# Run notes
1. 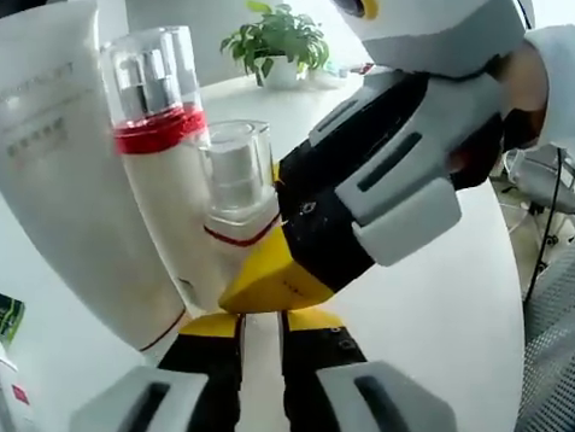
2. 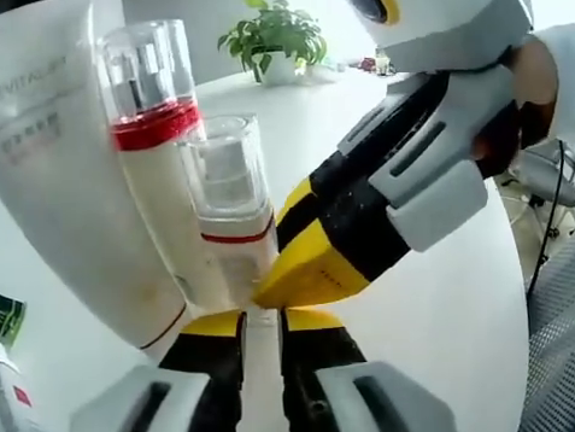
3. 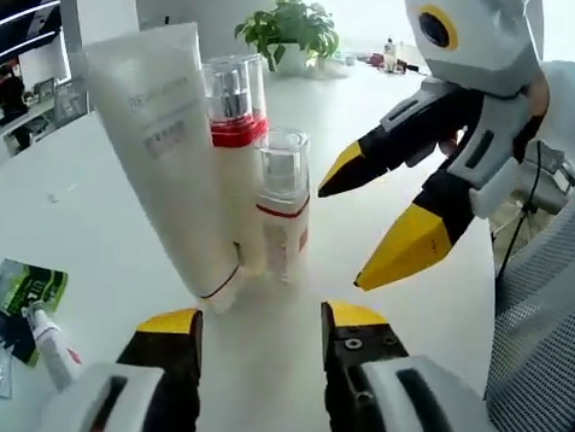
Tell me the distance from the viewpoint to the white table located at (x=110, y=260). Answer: 21cm.
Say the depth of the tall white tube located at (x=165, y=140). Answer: 9cm.
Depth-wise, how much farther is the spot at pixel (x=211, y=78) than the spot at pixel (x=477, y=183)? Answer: 2cm.
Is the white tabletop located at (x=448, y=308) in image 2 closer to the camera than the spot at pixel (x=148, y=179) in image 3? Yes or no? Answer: No.
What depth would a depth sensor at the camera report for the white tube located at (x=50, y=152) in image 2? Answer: 5cm.
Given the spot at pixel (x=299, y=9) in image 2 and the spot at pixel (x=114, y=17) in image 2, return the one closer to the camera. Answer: The spot at pixel (x=299, y=9) in image 2.
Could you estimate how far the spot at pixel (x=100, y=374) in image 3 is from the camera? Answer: 5cm.
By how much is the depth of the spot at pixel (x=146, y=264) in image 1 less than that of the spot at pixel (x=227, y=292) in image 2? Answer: 3cm.
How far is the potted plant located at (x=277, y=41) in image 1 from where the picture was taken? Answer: 71cm.
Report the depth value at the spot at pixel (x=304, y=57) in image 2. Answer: 79cm.
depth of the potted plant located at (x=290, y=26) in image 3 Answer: 70cm.
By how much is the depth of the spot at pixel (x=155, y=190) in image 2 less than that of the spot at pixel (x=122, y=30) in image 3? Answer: 162cm.
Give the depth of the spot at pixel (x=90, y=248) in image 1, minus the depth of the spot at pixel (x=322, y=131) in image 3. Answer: -36cm.
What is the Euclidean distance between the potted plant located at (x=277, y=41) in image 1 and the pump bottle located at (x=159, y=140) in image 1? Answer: 83cm.
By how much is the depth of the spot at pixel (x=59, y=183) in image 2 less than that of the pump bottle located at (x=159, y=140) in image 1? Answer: 3cm.
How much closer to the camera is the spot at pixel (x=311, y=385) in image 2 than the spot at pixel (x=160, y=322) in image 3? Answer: 3cm.
